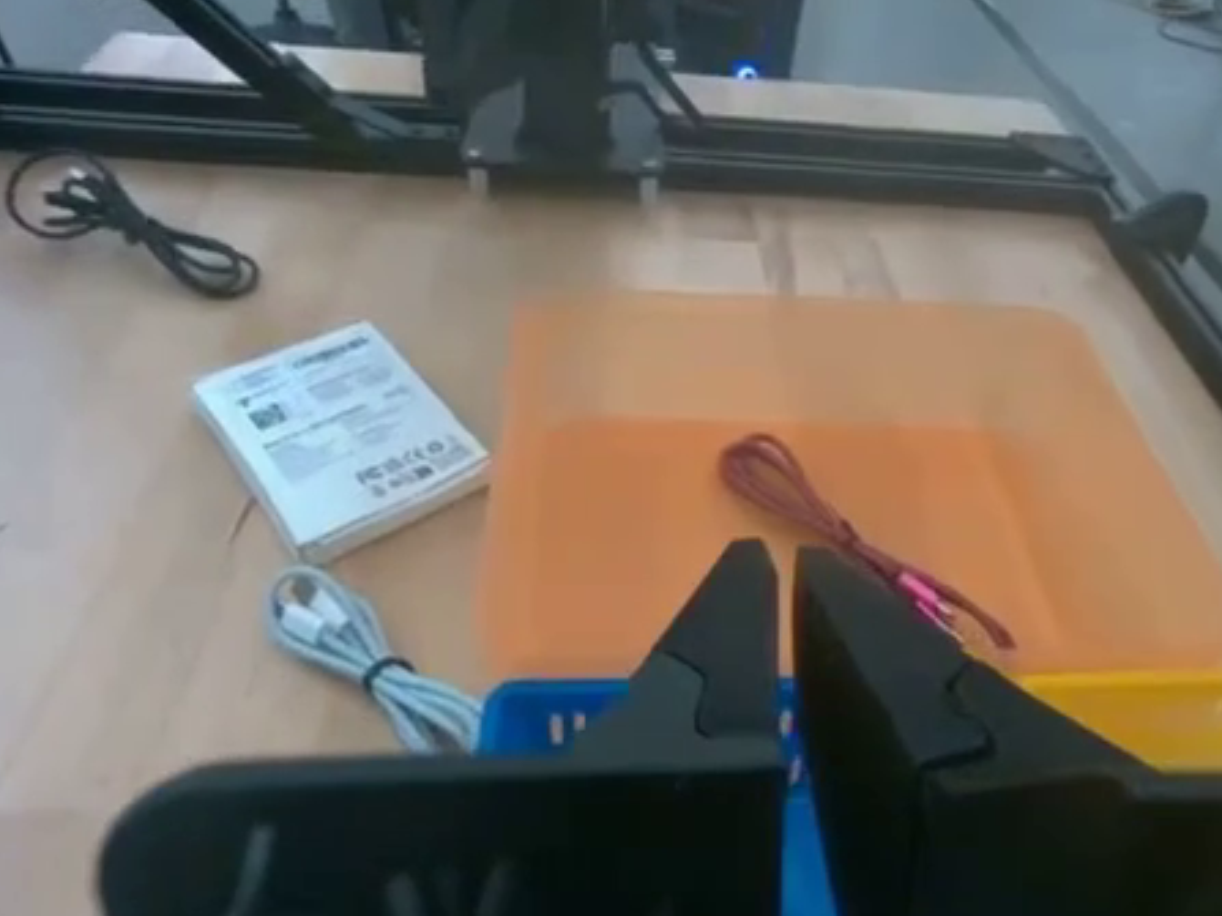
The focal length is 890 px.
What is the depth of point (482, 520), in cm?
37.4
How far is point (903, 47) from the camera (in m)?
3.24
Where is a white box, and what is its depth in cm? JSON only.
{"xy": [354, 452], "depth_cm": 37.1}
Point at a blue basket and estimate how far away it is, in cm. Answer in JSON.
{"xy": [537, 709], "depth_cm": 25.9}
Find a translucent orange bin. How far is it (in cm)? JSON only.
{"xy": [949, 414], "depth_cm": 44.4}
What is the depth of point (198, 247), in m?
0.47
